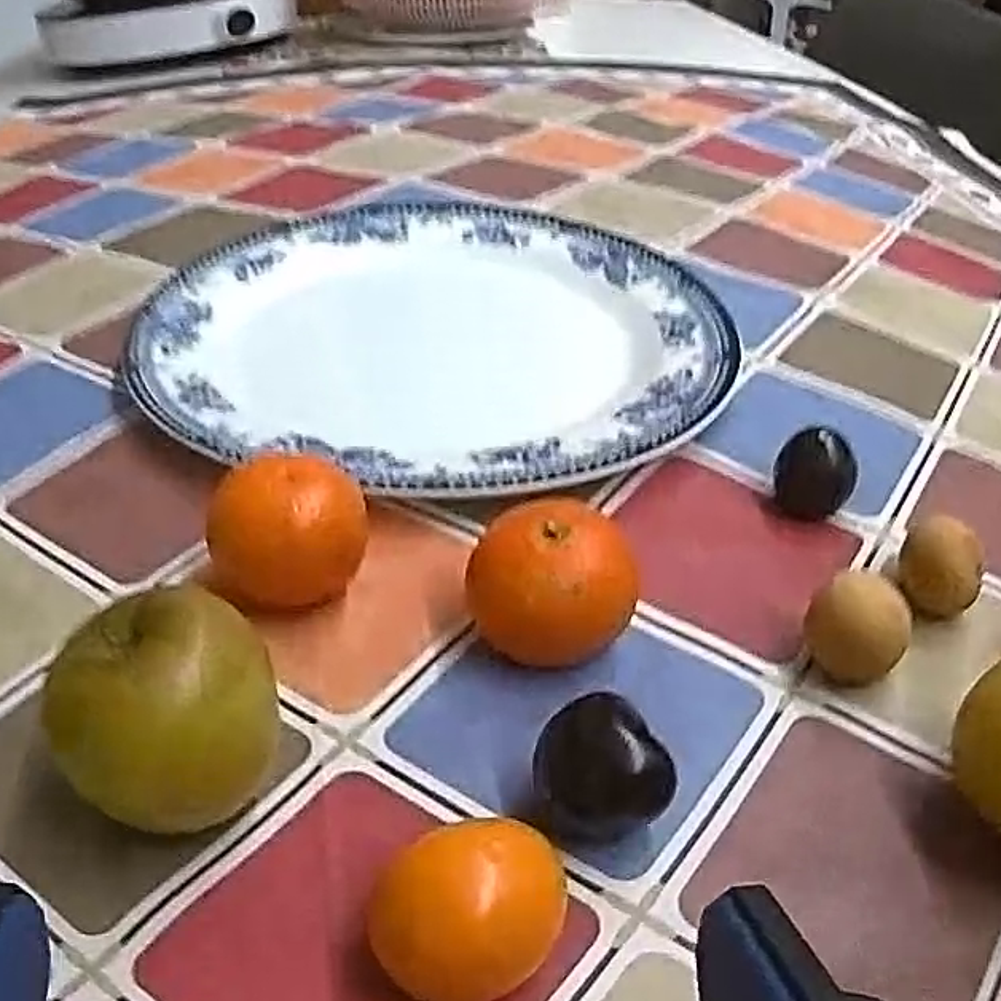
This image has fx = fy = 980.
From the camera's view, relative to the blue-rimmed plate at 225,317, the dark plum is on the right.
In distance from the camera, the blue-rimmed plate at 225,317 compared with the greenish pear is farther.
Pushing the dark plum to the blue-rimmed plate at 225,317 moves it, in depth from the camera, farther
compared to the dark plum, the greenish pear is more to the left in this shot.
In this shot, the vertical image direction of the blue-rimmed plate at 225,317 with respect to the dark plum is up.
